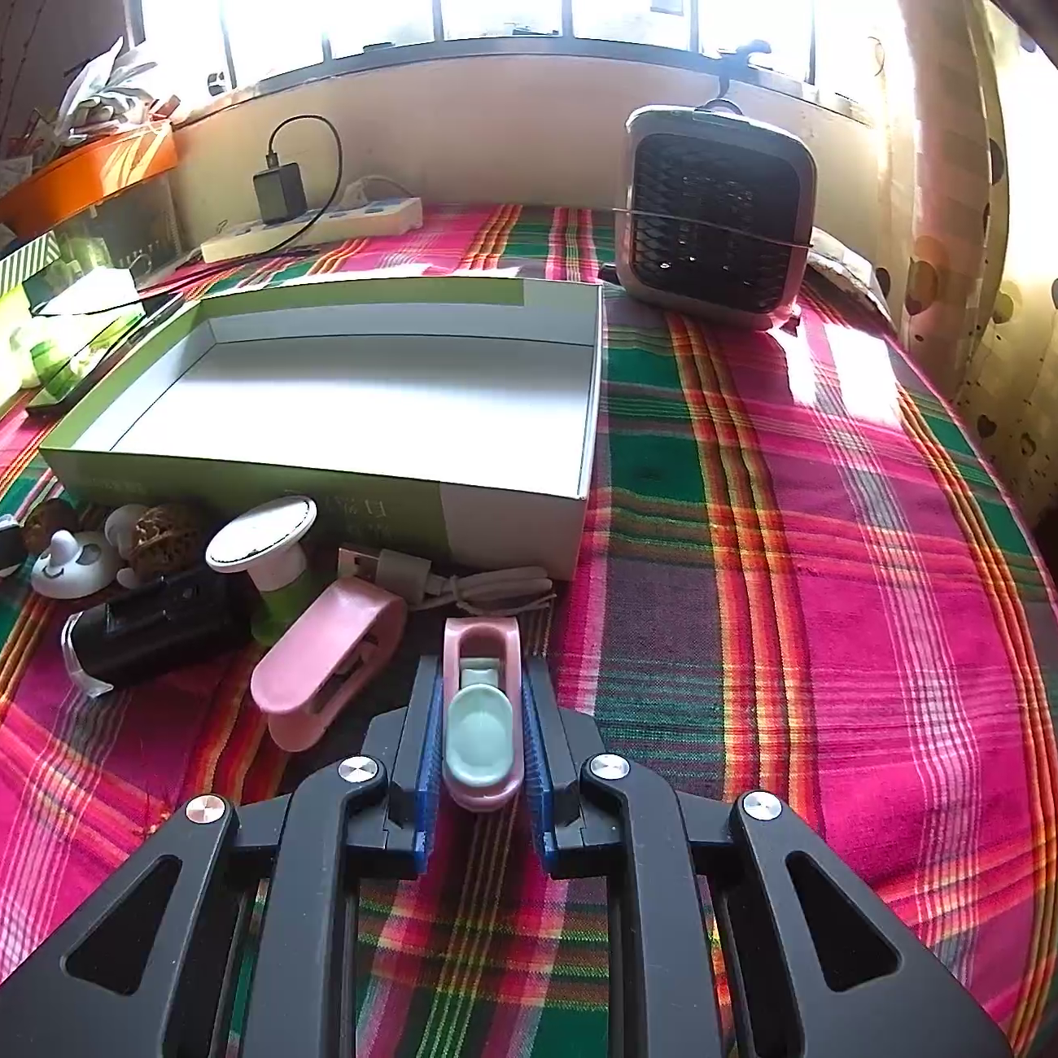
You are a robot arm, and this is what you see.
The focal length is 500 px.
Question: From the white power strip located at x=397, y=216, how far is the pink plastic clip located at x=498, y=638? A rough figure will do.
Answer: 441 mm.

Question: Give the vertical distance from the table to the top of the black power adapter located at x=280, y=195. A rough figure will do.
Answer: 88 mm.

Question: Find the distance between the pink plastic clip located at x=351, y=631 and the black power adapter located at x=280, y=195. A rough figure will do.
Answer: 517 mm.

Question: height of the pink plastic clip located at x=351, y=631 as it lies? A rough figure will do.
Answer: 24 mm.

